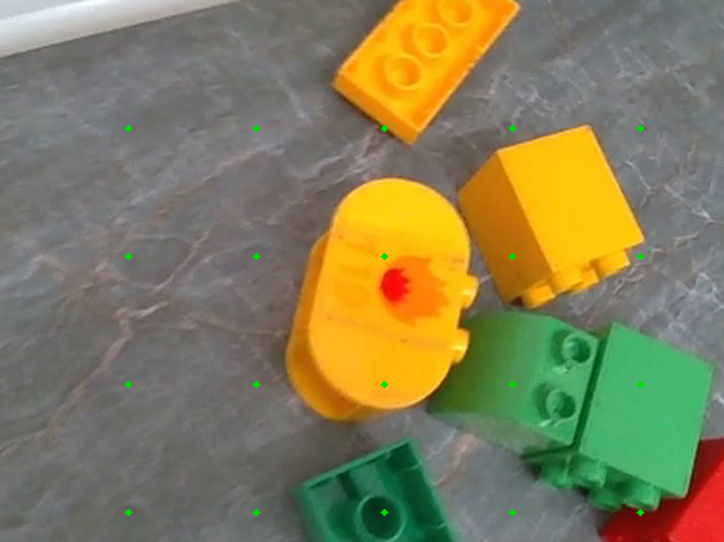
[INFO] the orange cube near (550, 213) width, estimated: 4 cm
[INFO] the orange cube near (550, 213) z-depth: 21 cm
